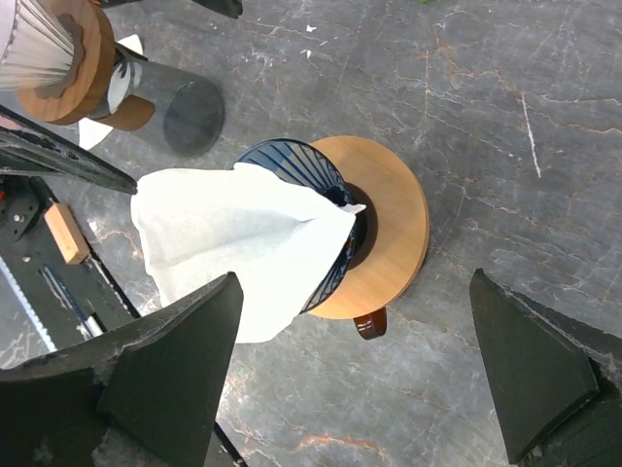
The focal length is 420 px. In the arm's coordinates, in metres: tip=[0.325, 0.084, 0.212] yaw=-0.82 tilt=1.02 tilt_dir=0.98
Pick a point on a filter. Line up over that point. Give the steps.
Filter: at (27, 60)
Where the gripper would land: (445, 277)
Gap right in the picture: about -0.240 m
Gap up in the picture: about 0.140 m
Picture right, in the arm's axes = (cos(yaw), sin(yaw)) = (cos(-0.82), sin(-0.82)) = (0.682, -0.731)
Picture up, in the arm's axes = (-sin(yaw), cos(yaw)) = (0.731, 0.682)
Move = gap right * picture right + gap up * picture up = -0.240 * (0.682, -0.731) + 0.140 * (0.731, 0.682) = (-0.061, 0.271) m
Target = tip + move = (0.325, 0.084) + (-0.061, 0.271) = (0.264, 0.355) m
Length of the move = sqrt((-0.061)^2 + 0.271^2) = 0.278 m
Lined up already (within 0.02 m)? 0.278 >= 0.02, so no
